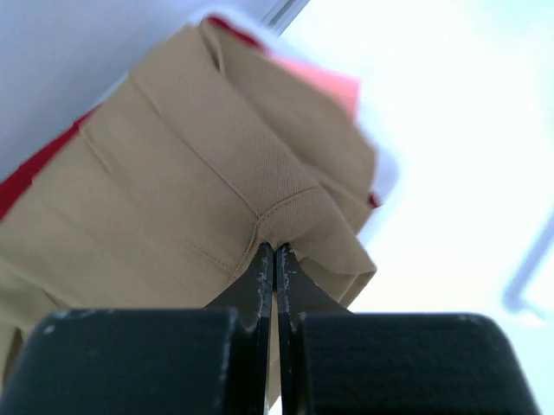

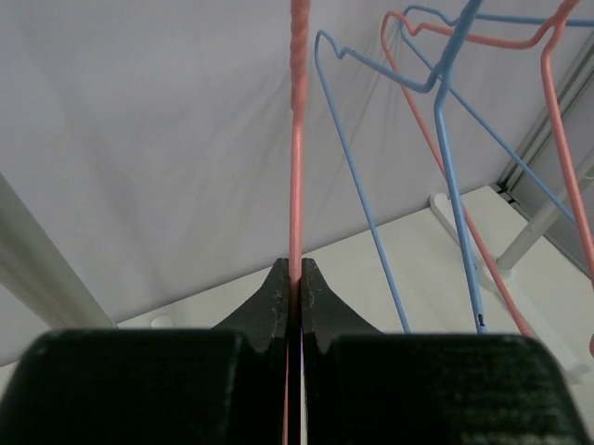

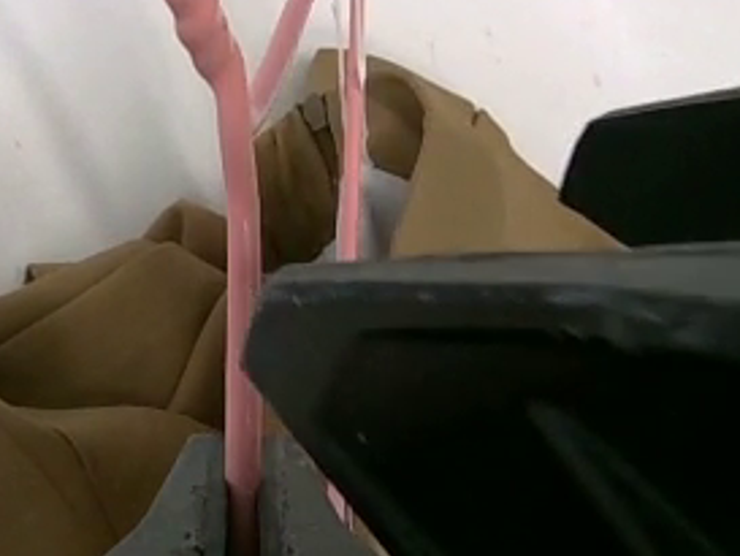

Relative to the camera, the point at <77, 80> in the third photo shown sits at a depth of 16 inches.
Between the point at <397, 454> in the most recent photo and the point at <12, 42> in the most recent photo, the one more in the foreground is the point at <397, 454> in the most recent photo.
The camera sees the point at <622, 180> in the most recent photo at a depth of 6 inches.
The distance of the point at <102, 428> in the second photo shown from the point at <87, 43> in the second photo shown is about 13 inches.
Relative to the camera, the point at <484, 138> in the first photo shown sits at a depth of 16 inches.
